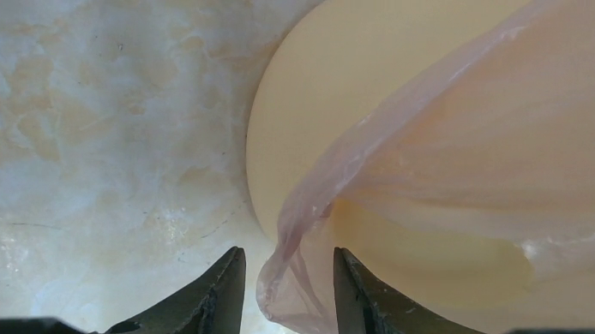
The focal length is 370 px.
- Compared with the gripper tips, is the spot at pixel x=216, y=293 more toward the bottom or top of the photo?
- Bottom
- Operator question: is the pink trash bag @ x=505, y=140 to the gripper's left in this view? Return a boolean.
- False
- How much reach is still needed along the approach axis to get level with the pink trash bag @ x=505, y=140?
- 5.6 cm
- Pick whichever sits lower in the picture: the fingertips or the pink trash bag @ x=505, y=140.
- The fingertips
